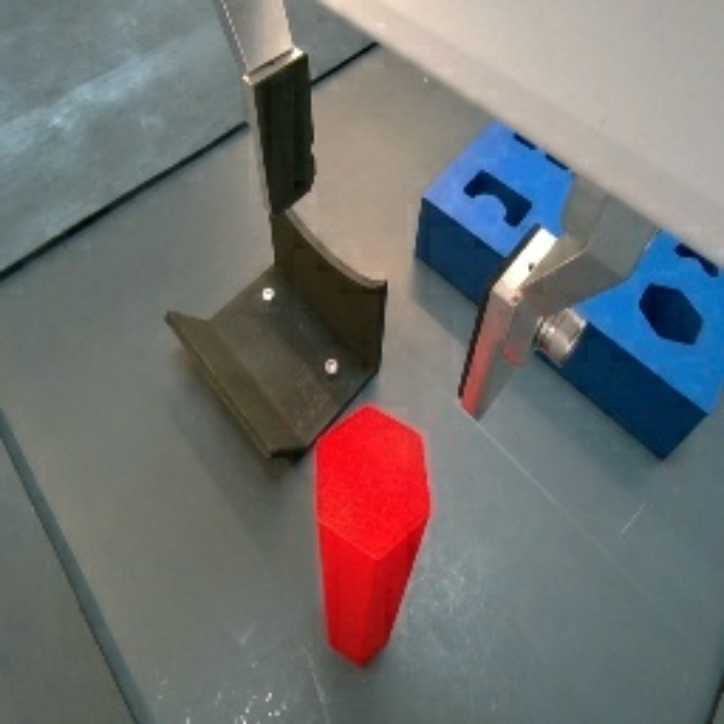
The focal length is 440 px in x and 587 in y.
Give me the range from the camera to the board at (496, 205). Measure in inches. approx. 13.9 inches
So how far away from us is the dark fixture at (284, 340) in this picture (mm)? approx. 345 millimetres
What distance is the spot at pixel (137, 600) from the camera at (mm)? approx. 265 millimetres
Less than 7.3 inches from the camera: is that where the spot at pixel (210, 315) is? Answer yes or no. no
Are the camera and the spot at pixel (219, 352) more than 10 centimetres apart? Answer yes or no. yes
